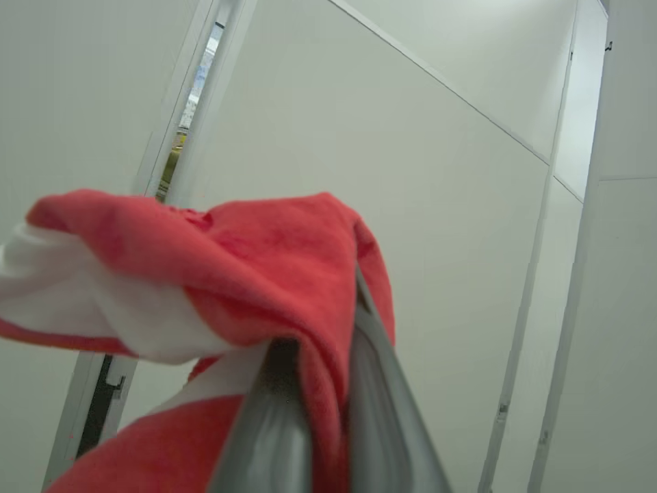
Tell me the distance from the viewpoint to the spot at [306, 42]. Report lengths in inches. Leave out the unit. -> 23.1
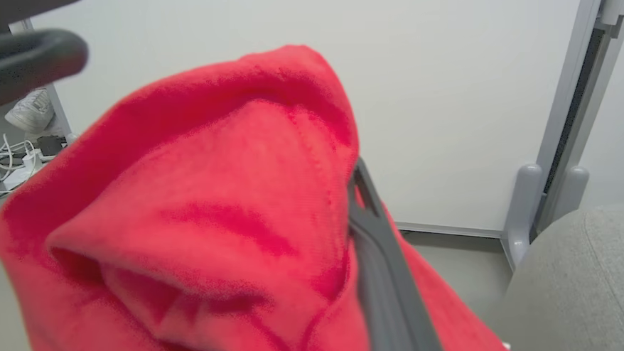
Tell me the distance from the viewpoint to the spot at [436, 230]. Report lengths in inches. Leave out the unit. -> 28.8
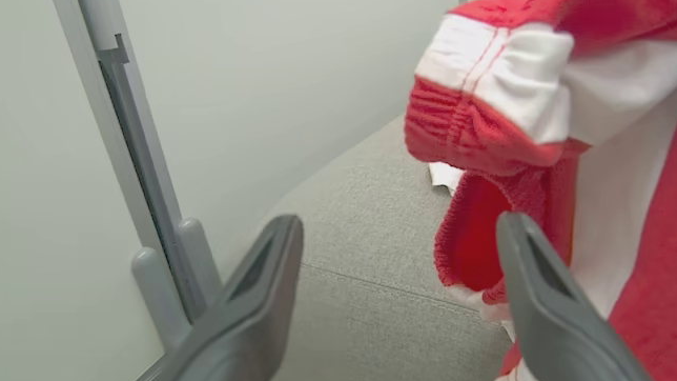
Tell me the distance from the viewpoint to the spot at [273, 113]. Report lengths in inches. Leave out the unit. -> 35.2
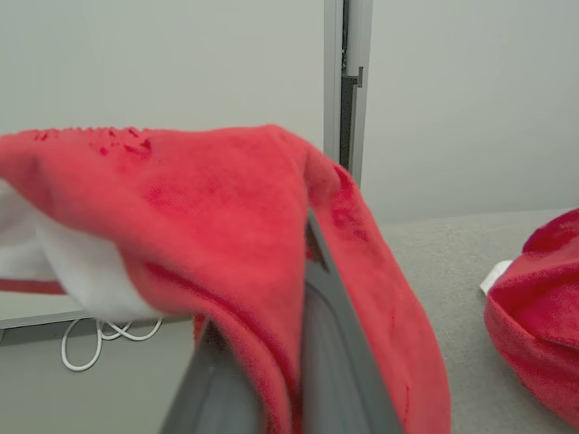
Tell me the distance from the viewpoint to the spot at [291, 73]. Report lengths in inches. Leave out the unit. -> 24.4
